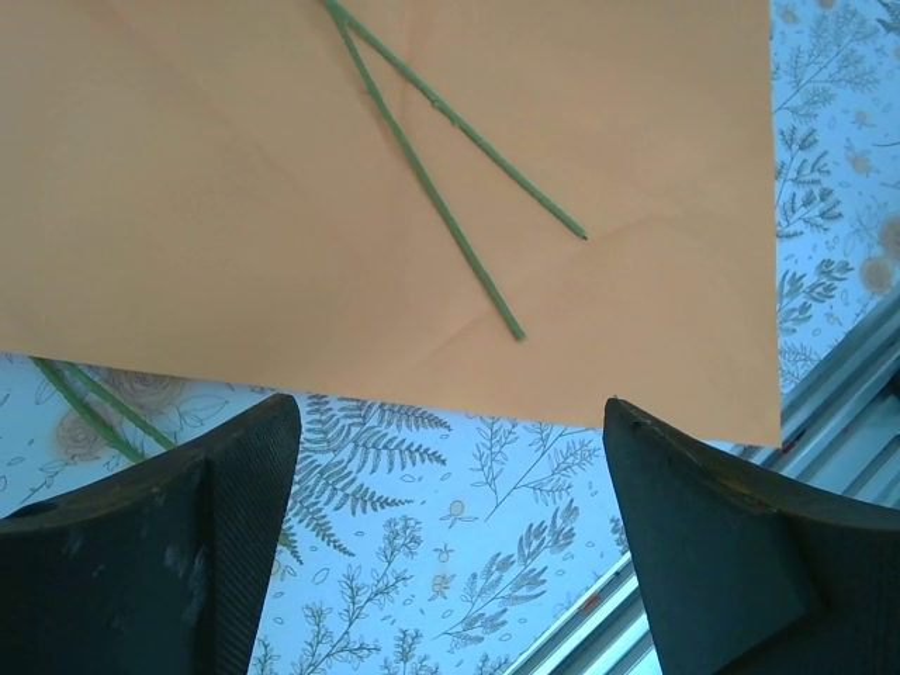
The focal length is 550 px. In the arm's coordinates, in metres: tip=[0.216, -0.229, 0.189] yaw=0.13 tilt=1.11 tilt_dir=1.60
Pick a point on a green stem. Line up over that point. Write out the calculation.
Green stem: at (467, 252)
Where the gripper would land: (393, 439)
Gap right in the picture ≈ 0.042 m
Gap up in the picture ≈ 0.115 m
Picture right, in the arm's axes = (cos(yaw), sin(yaw)) = (cos(0.13), sin(0.13)) = (0.992, 0.130)
Picture up, in the arm's axes = (-sin(yaw), cos(yaw)) = (-0.130, 0.992)
Move = gap right × picture right + gap up × picture up = 0.042 × (0.992, 0.130) + 0.115 × (-0.130, 0.992) = (0.027, 0.120) m
New position = tip + move = (0.216, -0.229) + (0.027, 0.120) = (0.243, -0.109) m
Distance to move = √(0.027² + 0.120²) = 0.123 m
Lined up already (within 0.02 m)? 0.123 ≥ 0.02, so no
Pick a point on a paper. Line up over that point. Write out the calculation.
Paper: at (220, 217)
Where the gripper would land: (393, 439)
Gap right in the picture ≈ -0.106 m
Gap up in the picture ≈ 0.128 m
Picture right, in the arm's axes = (cos(yaw), sin(yaw)) = (cos(0.13), sin(0.13)) = (0.992, 0.130)
Picture up, in the arm's axes = (-sin(yaw), cos(yaw)) = (-0.130, 0.992)
Move = gap right × picture right + gap up × picture up = -0.106 × (0.992, 0.130) + 0.128 × (-0.130, 0.992) = (-0.122, 0.113) m
New position = tip + move = (0.216, -0.229) + (-0.122, 0.113) = (0.094, -0.116) m
Distance to move = √((-0.122)² + 0.113²) = 0.166 m
Lined up already (within 0.02 m)? 0.166 ≥ 0.02, so no
